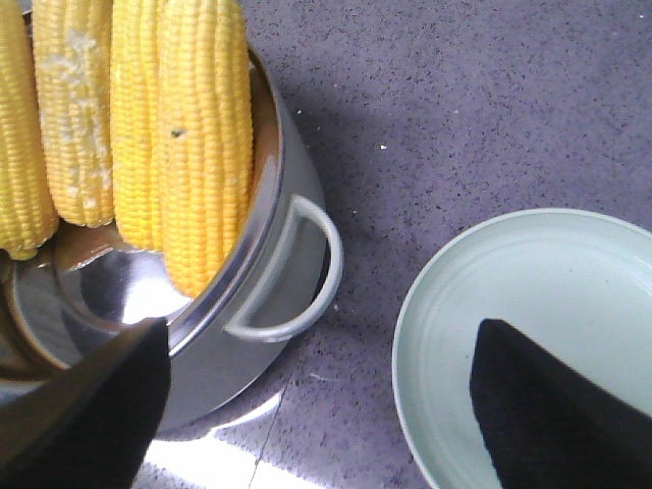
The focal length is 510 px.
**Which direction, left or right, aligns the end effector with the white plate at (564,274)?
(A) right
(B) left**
(A)

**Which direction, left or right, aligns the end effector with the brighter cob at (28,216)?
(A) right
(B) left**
(B)

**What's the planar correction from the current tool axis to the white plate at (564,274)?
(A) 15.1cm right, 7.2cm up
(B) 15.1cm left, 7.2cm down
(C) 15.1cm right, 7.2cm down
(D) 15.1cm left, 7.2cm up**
(C)

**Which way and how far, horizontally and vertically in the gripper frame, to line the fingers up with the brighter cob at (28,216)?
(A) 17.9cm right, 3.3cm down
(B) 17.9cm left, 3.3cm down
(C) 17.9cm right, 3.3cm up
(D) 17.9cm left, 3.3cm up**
(B)

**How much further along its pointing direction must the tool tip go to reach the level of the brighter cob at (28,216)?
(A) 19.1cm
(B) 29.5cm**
(A)

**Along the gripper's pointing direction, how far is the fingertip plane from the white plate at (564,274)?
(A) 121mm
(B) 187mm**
(B)

